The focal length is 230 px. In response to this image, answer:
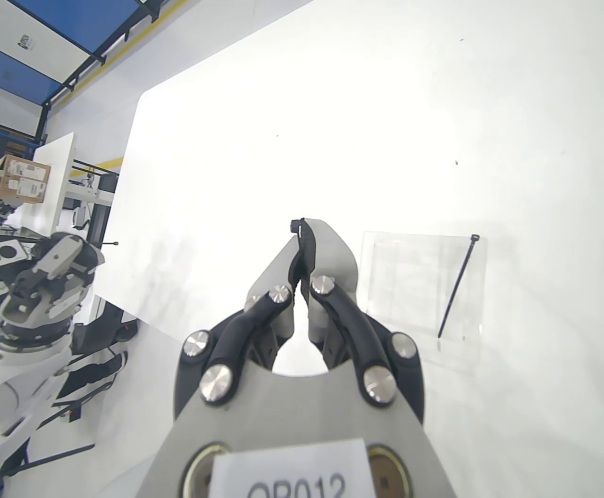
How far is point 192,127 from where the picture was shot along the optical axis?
0.449 m

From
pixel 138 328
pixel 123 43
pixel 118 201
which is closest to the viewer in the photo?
pixel 118 201

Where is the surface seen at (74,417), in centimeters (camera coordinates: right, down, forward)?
(-210.7, 164.2, 185.9)

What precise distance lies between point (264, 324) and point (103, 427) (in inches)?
109.84

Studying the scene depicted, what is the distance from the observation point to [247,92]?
0.380 metres

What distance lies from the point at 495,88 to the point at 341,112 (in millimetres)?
157

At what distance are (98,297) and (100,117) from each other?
2411 mm

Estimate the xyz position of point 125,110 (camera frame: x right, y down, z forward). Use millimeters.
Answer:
(-1922, -1340, 2218)

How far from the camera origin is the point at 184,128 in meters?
0.466

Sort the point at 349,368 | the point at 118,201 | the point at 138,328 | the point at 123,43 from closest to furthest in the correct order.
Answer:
the point at 349,368 → the point at 118,201 → the point at 138,328 → the point at 123,43

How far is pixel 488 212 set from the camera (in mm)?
195

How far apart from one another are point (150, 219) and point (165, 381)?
149.3 centimetres

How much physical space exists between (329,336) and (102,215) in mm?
2895

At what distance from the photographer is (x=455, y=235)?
0.204 metres

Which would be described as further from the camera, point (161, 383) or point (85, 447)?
point (85, 447)

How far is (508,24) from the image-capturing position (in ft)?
0.678

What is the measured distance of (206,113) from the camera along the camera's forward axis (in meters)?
0.431

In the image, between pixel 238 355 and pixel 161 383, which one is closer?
pixel 238 355

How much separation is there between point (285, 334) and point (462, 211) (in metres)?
0.205

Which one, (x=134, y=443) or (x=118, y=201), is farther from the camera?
(x=134, y=443)

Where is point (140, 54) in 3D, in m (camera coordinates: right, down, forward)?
(-1.705, -1.860, 2.144)

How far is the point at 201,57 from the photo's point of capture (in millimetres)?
1637

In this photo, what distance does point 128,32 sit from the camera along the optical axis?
89.74 inches
